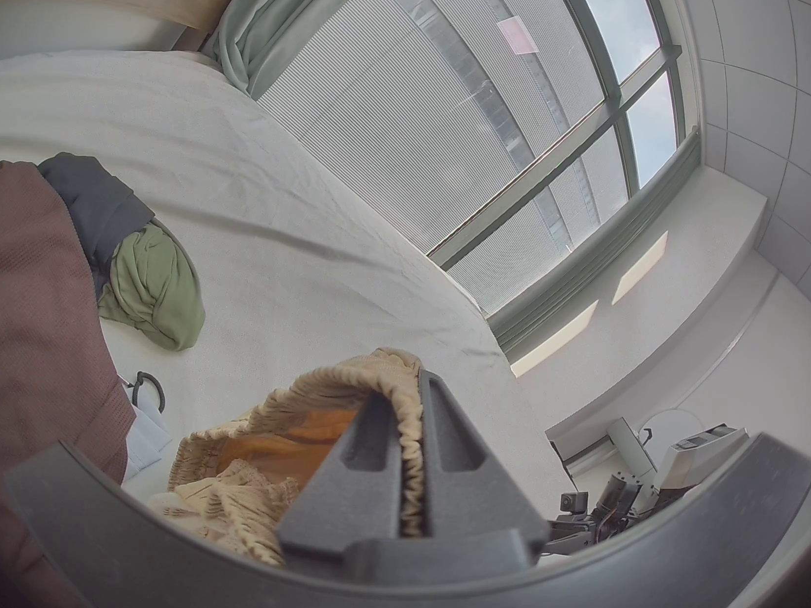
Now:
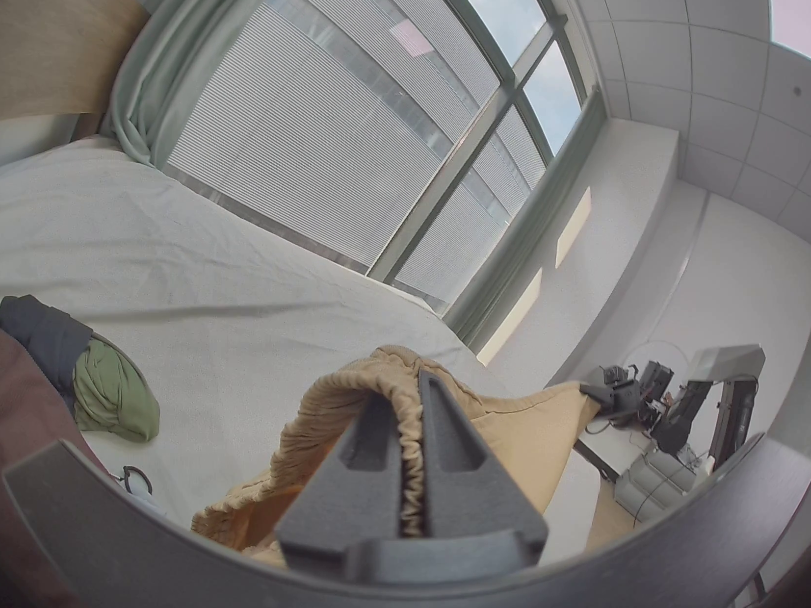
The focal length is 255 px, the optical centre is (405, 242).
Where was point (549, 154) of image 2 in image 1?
[635, 185]
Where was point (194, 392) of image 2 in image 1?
[247, 311]
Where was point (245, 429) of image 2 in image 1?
[290, 366]
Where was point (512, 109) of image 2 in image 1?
[610, 130]
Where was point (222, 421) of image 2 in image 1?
[267, 350]
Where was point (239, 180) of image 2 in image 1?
[328, 130]
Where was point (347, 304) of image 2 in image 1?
[407, 276]
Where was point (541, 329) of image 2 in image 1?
[578, 363]
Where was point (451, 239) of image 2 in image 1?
[517, 244]
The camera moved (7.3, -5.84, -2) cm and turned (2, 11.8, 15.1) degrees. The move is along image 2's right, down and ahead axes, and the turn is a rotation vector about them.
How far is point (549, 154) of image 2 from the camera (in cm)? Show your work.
Match in image 1: (635, 185)
Lens distortion: too large to triangulate
Depth ≈ 211.5 cm
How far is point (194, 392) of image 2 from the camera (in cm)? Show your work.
Match in image 1: (247, 311)
Lens distortion: too large to triangulate
Depth ≈ 26.8 cm
